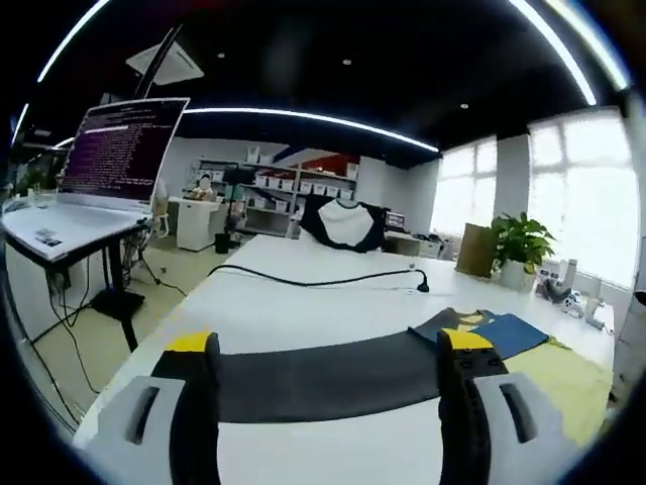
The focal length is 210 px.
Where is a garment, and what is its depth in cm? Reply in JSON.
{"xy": [341, 224], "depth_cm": 114.6}
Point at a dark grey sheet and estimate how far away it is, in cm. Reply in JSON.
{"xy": [380, 374], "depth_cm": 20.3}
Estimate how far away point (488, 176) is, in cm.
259.2
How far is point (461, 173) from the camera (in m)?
3.27
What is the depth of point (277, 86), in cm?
257.8
